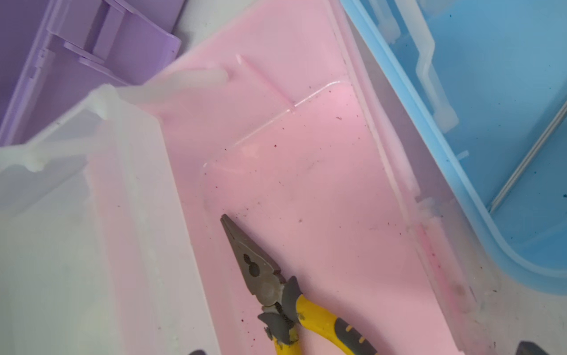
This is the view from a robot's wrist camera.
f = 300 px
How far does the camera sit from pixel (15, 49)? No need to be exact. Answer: 33cm
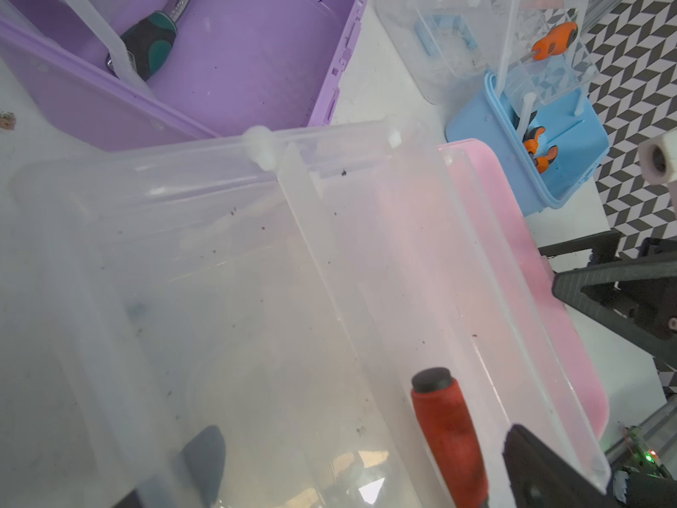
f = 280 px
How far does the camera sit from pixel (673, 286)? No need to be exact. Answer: 16cm
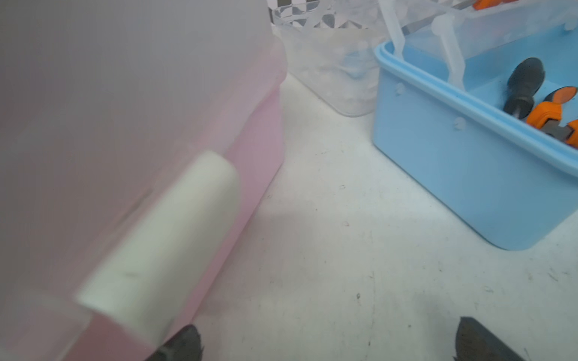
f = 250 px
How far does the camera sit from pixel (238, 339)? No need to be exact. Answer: 13cm
